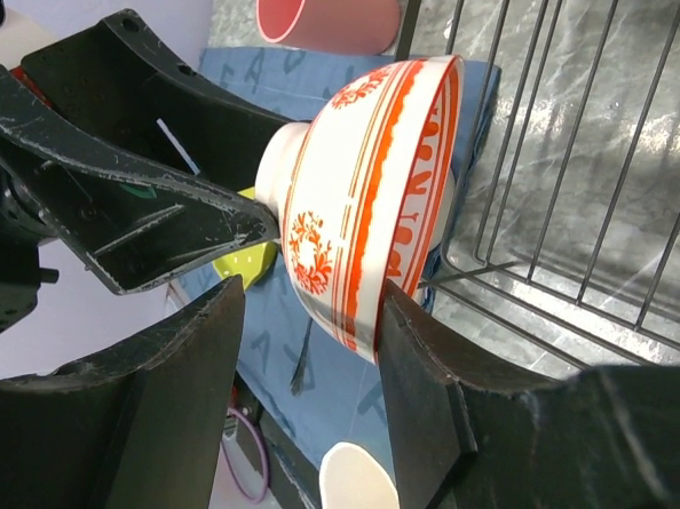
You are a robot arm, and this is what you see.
Tell the distance of the fingers tips to the pink cup near (317, 5). No need to be exact.
approx 25 centimetres
